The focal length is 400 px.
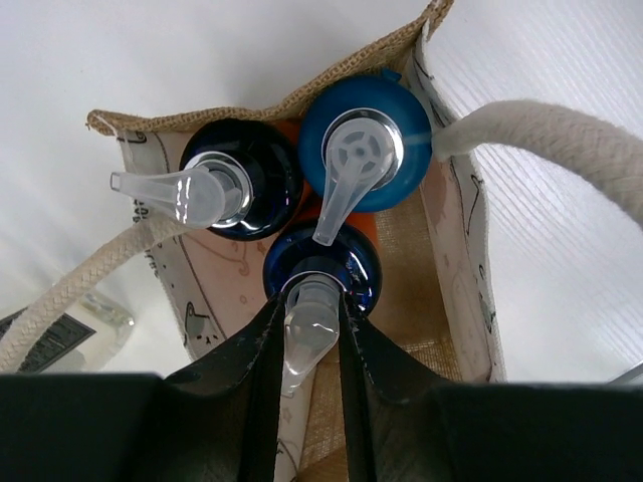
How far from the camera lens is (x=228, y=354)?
88 mm

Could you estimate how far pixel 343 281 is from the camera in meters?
0.16

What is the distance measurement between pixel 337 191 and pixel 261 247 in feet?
0.46

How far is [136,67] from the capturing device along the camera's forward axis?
0.29 metres

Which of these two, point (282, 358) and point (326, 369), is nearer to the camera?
point (282, 358)

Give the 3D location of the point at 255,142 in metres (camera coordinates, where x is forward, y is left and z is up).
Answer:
(0.157, 0.026, 0.041)

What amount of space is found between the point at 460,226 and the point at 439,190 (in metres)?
0.04

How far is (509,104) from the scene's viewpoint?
8.4 cm

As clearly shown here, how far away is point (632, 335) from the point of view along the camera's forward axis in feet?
0.99

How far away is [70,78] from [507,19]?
0.32 m

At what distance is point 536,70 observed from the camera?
26.3 centimetres

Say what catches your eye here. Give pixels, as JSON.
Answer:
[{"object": "bag", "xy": [457, 251]}]

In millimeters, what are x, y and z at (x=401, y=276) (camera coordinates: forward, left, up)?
(309, -63, -25)

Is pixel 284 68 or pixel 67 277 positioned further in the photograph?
pixel 284 68

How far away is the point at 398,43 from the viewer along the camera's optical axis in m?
0.13

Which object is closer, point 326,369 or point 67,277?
point 67,277

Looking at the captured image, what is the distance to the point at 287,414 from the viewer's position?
225mm

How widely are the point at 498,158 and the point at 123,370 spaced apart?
37.5 centimetres
